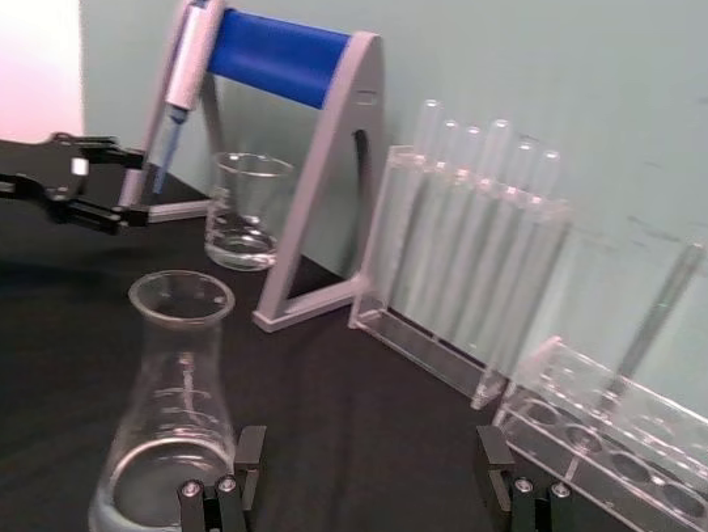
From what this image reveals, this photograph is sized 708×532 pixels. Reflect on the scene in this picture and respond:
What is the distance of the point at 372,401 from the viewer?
1.390 ft

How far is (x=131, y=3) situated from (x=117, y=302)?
61.9 centimetres

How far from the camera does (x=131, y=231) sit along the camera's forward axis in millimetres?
624

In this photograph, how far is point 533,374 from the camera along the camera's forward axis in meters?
0.425

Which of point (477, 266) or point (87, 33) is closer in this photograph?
point (477, 266)

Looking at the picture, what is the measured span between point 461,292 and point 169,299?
334mm

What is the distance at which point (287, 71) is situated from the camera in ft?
1.602

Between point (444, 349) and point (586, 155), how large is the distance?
0.722 feet

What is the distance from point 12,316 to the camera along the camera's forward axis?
1.401 ft

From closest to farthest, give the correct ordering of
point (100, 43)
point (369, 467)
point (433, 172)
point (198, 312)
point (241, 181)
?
1. point (198, 312)
2. point (369, 467)
3. point (433, 172)
4. point (241, 181)
5. point (100, 43)

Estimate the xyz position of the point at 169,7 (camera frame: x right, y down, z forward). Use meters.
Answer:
(-0.280, -0.392, 0.782)

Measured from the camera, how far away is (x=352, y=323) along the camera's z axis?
52.4 centimetres

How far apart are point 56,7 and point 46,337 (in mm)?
827

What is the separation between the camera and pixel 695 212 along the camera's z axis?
14.70 inches

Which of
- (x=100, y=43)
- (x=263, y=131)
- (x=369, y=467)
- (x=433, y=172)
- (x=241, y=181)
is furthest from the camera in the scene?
(x=100, y=43)

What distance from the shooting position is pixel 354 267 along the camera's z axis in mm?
619

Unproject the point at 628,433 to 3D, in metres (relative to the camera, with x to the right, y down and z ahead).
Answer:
(0.221, 0.134, 0.410)

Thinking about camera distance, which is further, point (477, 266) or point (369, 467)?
point (477, 266)

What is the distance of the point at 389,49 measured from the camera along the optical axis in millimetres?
531

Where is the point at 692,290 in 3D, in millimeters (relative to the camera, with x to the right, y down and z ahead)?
(252, 18, 383)

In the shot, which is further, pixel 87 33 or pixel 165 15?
pixel 87 33

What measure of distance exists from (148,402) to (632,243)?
366 millimetres

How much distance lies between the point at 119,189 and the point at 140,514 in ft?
1.945
